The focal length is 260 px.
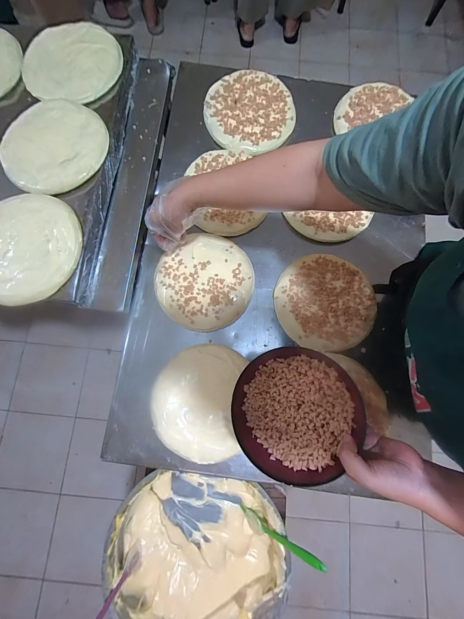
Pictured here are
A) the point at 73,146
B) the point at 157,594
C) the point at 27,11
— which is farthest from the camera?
the point at 27,11

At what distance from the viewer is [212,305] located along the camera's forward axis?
0.50 meters

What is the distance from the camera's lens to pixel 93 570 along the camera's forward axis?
1.00 meters

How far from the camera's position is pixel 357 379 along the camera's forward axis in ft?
1.55

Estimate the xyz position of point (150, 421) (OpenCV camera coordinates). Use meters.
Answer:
(-0.153, 0.209, 0.479)

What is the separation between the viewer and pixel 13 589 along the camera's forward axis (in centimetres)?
98.9

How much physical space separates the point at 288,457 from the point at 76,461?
3.696ft

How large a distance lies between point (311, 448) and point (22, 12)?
2366mm

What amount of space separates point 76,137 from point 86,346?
3.130ft

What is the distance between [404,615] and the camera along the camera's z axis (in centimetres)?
97.9

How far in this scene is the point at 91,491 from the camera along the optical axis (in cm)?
106.6

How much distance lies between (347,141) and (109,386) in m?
1.22

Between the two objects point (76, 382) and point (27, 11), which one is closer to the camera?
point (76, 382)

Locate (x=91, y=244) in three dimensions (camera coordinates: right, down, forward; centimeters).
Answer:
(-25.5, -11.8, 46.4)

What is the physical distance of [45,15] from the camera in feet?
4.64

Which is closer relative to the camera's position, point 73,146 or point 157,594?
point 73,146

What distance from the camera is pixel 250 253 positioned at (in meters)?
0.55

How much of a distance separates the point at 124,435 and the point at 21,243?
14.91 inches

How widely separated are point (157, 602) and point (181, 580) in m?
0.06

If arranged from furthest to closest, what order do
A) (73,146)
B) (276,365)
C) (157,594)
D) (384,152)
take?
1. (157,594)
2. (73,146)
3. (276,365)
4. (384,152)

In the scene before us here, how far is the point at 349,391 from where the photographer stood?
0.34m

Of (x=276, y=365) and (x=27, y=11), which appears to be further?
(x=27, y=11)

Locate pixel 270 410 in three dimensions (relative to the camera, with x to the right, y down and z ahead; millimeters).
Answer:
(56, 147, 375)
